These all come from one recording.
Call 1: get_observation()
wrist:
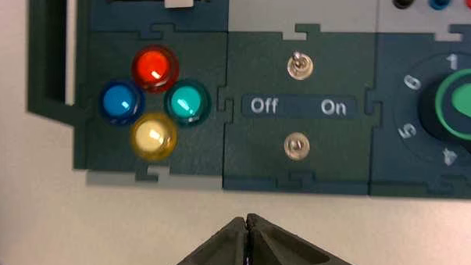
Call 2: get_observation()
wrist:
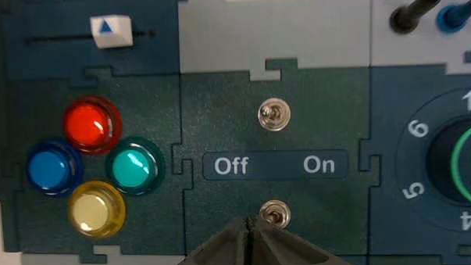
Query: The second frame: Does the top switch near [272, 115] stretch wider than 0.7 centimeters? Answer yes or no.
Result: yes
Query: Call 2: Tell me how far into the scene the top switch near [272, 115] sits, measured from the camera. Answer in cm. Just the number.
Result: 17.4
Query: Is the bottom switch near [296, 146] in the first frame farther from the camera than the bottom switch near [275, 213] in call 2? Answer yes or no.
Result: yes
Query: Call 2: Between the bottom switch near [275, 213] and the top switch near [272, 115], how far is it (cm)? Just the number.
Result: 5.2
